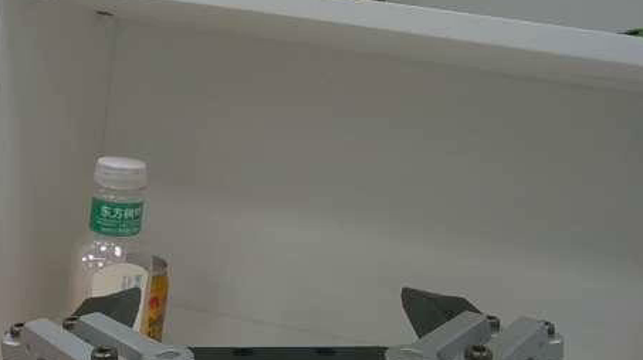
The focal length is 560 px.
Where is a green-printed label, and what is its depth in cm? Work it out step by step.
Position in the image: (114, 218)
Edges: (90, 216), (141, 220)
Apparent size = √((141 − 90)² + (220 − 216)²) = 51 px
Real size ≈ 4.0 cm
Depth = focal length × real size / apparent size = 560 × 4.0 / 51 = 43.9 cm
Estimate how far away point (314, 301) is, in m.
0.654
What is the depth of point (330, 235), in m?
0.640
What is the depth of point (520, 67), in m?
0.486
